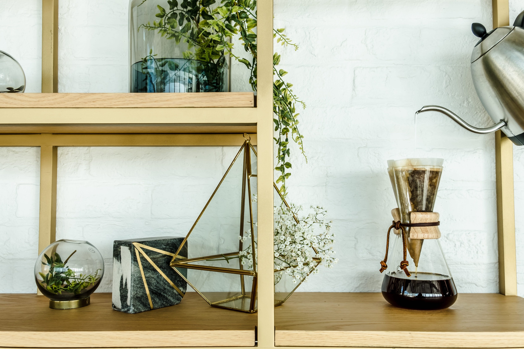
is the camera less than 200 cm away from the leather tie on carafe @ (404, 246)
Yep.
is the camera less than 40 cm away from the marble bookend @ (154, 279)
Nope.
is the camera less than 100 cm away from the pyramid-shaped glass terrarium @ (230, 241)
Yep.
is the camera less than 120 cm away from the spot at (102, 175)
Yep.
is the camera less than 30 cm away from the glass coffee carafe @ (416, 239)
Nope.
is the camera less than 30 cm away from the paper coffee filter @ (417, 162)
Nope.
